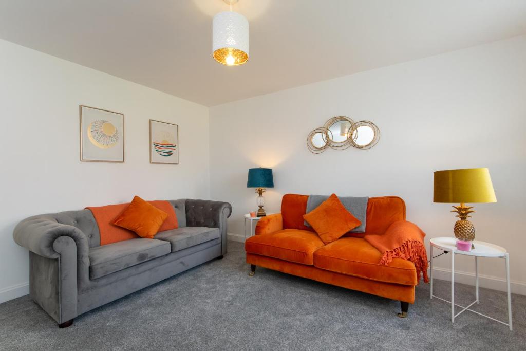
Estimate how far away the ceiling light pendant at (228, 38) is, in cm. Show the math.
Edges: (230, 11), (230, 65)
True span ~ 37.7 cm
Span in pixels = 65 - 11 = 54 px
Focal length ~ 250 px
Depth = focal length * true span / span in pixels = 250 * 37.7 / 54 = 174.5 cm
